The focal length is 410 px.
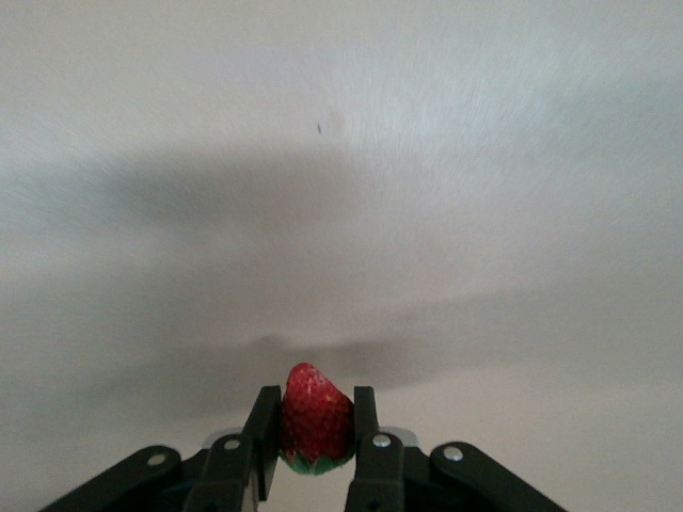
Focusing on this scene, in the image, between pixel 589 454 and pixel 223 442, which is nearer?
pixel 223 442

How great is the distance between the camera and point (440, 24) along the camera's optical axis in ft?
0.530

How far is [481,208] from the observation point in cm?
18.1

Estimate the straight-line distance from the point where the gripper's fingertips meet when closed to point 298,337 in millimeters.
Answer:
39

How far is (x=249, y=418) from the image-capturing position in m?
0.134

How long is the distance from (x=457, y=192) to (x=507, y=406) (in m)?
0.113

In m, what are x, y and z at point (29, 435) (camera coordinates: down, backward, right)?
(0.088, -0.201, -0.155)

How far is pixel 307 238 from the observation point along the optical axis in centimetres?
18.2

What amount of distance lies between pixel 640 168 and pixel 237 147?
175mm

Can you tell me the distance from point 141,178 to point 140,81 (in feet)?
0.125

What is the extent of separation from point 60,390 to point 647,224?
11.23 inches

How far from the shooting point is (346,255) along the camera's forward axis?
184 mm

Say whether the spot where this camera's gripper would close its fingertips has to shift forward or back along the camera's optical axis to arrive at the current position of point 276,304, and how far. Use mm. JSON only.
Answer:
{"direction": "forward", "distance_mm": 25}

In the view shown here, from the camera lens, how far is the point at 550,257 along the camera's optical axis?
0.619 feet

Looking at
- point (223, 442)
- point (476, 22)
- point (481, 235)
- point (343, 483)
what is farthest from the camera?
point (343, 483)

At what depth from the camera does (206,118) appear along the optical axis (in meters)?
0.167

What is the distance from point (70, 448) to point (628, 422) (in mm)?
285

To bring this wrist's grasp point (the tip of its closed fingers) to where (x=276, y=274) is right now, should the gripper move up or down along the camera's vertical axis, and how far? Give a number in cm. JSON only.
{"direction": "up", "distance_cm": 5.2}

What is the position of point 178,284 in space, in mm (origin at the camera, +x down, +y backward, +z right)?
(12, -184, -74)

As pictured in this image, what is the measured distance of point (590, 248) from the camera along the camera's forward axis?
0.188 meters

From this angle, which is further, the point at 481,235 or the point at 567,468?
the point at 567,468

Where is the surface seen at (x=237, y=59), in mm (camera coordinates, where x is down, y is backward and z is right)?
(-78, -162, -42)

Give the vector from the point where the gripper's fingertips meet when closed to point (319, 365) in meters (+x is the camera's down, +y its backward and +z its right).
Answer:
(-0.008, -0.034, -0.001)

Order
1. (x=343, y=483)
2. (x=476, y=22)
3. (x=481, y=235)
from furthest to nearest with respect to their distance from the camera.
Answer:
(x=343, y=483) > (x=481, y=235) > (x=476, y=22)

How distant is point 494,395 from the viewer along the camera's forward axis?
206mm

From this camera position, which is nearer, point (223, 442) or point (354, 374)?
point (223, 442)

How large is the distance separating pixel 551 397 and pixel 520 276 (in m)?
0.069
